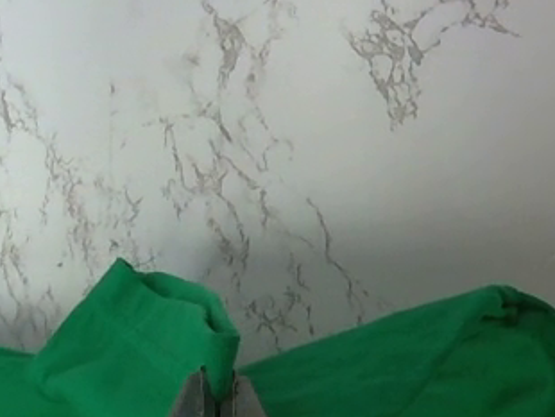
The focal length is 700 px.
Guess how far pixel (25, 15) is from the lens. In cm, please. Roughly is fine.
Answer: 41 centimetres.
does pixel (101, 308) exceed 19 centimetres in distance from the camera
True or false?
Answer: True.
From the camera, how far is pixel (271, 88) in cm? Roughly is fine.
Answer: Depth: 33 centimetres.
Next, the distance between pixel (545, 290) and pixel (101, 308). In cm, please. Roughly is fine.
Answer: About 17 centimetres, straight-line.
Distance of pixel (545, 290) from the lens in cm? Roughly is fine.
Answer: I'd say 26 centimetres.
I'd like the distance from the camera to pixel (452, 192). In cm, please. Roughly is fine.
Answer: Close to 28 centimetres.
